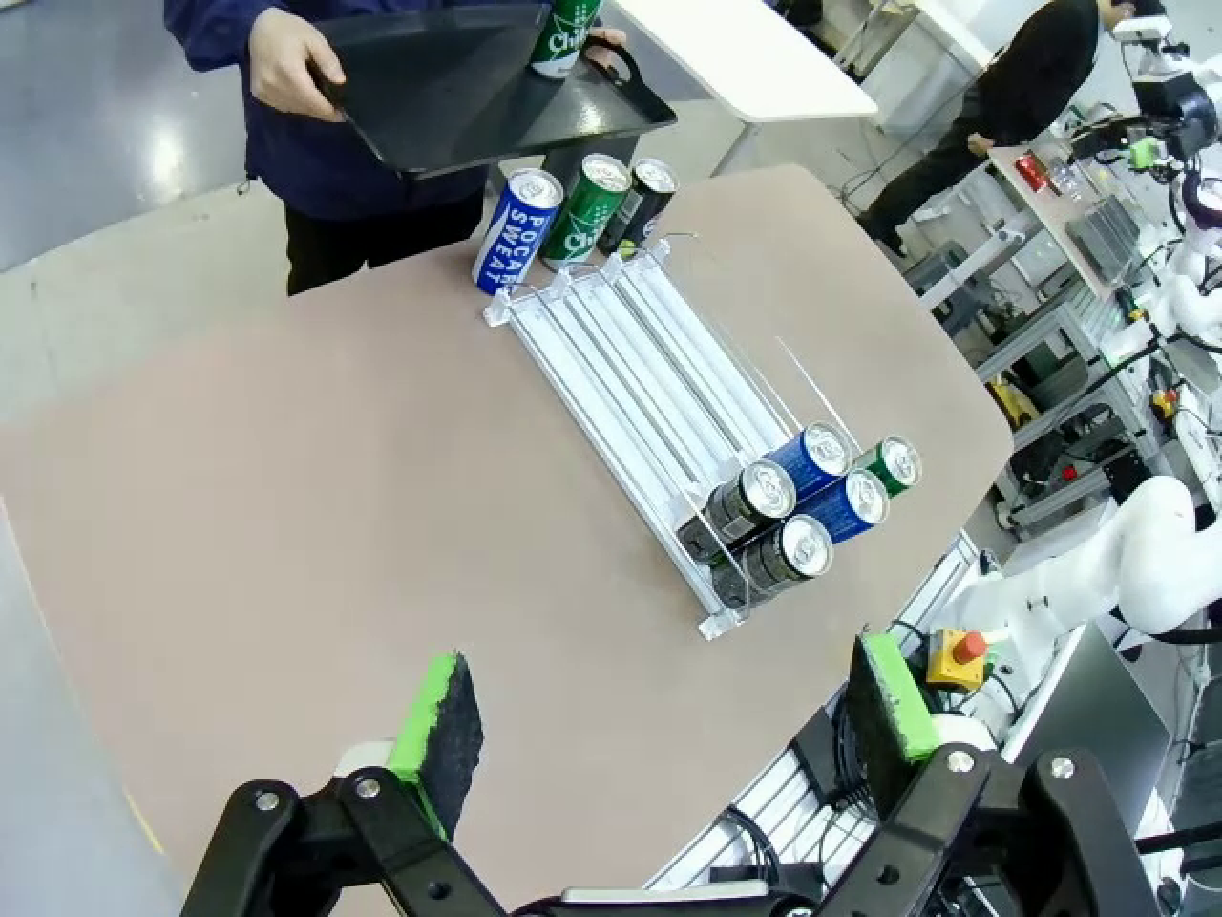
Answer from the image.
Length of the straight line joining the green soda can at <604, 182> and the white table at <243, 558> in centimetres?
roughly 45.9 centimetres
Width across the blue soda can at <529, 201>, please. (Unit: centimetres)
roughly 5.1 centimetres
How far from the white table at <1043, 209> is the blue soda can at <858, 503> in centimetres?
roughly 173.5 centimetres
